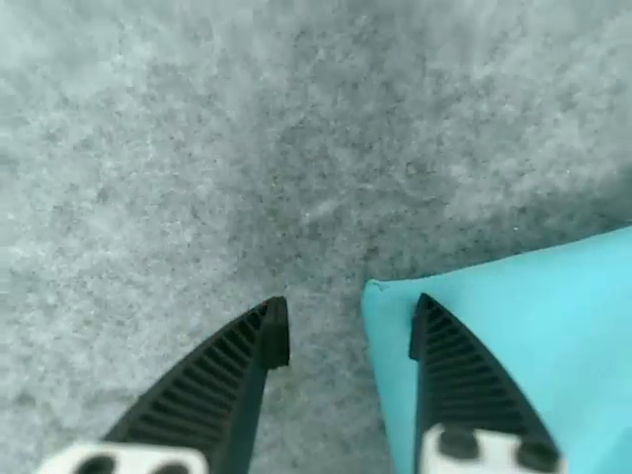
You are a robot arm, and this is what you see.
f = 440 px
What's the depth of the point at (551, 114) in this frame?
(A) 31 centimetres (B) 15 centimetres (C) 7 centimetres (D) 3 centimetres
(B)
What's the depth of the point at (236, 460) in this frame?
(A) 14 centimetres (B) 9 centimetres
(B)
What's the depth of the point at (554, 297) in this frame?
(A) 6 centimetres (B) 12 centimetres
(B)
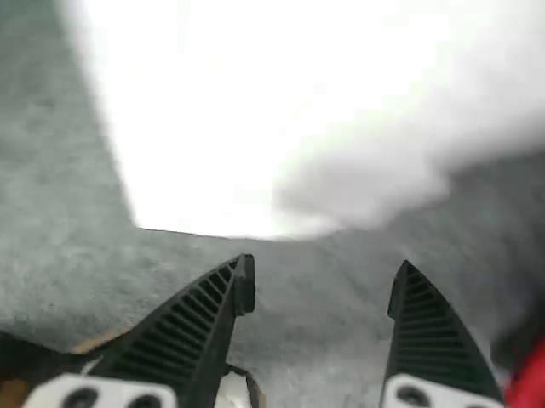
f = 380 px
What's the depth of the point at (294, 49) in this frame?
(A) 13 centimetres (B) 6 centimetres
(A)
What's the depth of the point at (441, 289) in this frame?
(A) 19 centimetres (B) 32 centimetres (C) 11 centimetres (D) 6 centimetres
(A)
What's the depth of the point at (295, 274) in this frame?
(A) 7 centimetres (B) 19 centimetres (C) 5 centimetres (D) 12 centimetres
(B)
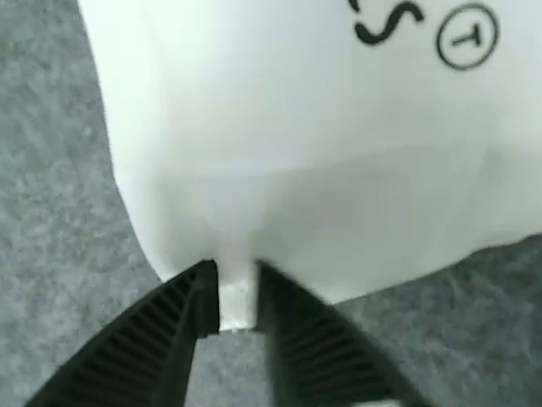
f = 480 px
What's the depth of the point at (499, 364) in this frame?
(A) 14 centimetres (B) 22 centimetres
(A)
What's the depth of the point at (6, 238) in this frame?
(A) 6 centimetres (B) 14 centimetres (C) 9 centimetres
(B)
What's the depth of the point at (471, 343) in this frame?
(A) 9 centimetres (B) 14 centimetres (C) 22 centimetres (D) 33 centimetres
(B)
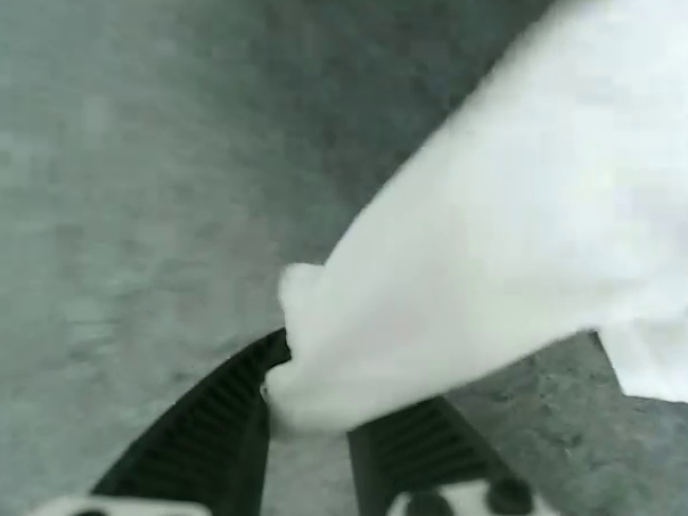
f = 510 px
What's the depth of the point at (8, 434) in this frame?
(A) 52 centimetres (B) 24 centimetres
(B)
What's the depth of the point at (198, 81) in this frame?
(A) 11 centimetres (B) 20 centimetres
(B)
What's the depth of the point at (328, 27) in this frame?
(A) 19 centimetres (B) 11 centimetres
(A)
